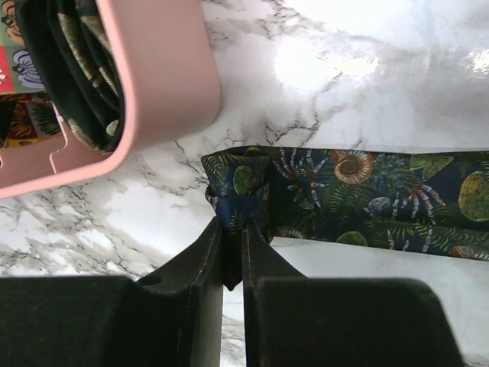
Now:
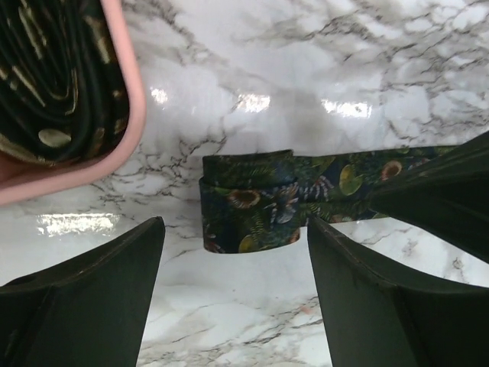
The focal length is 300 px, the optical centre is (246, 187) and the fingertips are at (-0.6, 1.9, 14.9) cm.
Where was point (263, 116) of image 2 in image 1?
[372, 93]
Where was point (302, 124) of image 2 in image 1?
[439, 102]
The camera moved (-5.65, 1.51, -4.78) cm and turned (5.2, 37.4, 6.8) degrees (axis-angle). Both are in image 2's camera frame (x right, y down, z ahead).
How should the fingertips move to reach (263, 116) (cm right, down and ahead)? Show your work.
Match in image 1: (372, 93)
Lens distortion: small
Without the rotation = (372, 93) rotated by (-5.2, -37.4, -6.8) degrees = (158, 124)
Shift in x = 158 - 263 = -105 px
Pixels from centre = 158 - 246 = -88 px
Depth = (focal length * move right - pixels from centre * move ahead) / shift = (300 * (-5.65) - (-88) * (-4.78)) / (-105) = (-1695 - 420.64) / (-105) = -2115.64 / (-105) = 20.1 cm
Right of the camera = (x - centre x) * depth / focal length = (263 - 246) * 20.1 / 300 = 1.1 cm
Down from the camera = (y - centre y) * depth / focal length = (116 - 187) * 20.1 / 300 = -4.8 cm
Offset = (right, down, depth) - fingertips = (1.1, -4.8, 20.1) - (-0.6, 1.9, 14.9) = (1.7, -6.7, 5.2) cm
Between the fingers? no
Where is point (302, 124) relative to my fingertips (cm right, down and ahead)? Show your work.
Match in image 1: (439, 102)
Lens distortion: small
Without the rotation = (439, 102) rotated by (-5.2, -37.4, -6.8) degrees = (213, 134)
Shift in x = 213 - 302 = -89 px
Pixels from centre = 213 - 246 = -33 px
Depth = (focal length * move right - pixels from centre * move ahead) / shift = (300 * (-5.65) - (-33) * (-4.78)) / (-89) = (-1695 - 157.74) / (-89) = -1852.74 / (-89) = 20.8 cm
Right of the camera = (x - centre x) * depth / focal length = (302 - 246) * 20.8 / 300 = 3.9 cm
Down from the camera = (y - centre y) * depth / focal length = (124 - 187) * 20.8 / 300 = -4.4 cm
Offset = (right, down, depth) - fingertips = (3.9, -4.4, 20.8) - (-0.6, 1.9, 14.9) = (4.5, -6.3, 5.9) cm
Between the fingers? no
